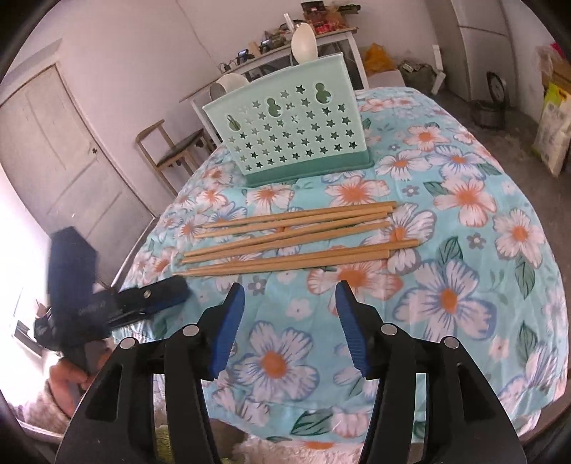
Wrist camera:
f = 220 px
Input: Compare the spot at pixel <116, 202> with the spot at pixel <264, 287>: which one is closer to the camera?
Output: spot at pixel <264, 287>
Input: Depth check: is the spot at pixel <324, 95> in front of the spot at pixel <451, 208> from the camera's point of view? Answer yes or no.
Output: No.
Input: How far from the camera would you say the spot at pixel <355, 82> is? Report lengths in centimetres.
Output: 144.9
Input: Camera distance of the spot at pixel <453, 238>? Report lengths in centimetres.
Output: 14.2
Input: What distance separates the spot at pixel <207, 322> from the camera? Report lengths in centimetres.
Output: 8.3
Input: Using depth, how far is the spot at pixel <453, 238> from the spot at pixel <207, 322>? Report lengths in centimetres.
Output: 18.0
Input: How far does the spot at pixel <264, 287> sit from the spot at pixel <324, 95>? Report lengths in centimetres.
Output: 20.1
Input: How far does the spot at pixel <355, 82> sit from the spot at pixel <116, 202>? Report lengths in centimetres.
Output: 222.6
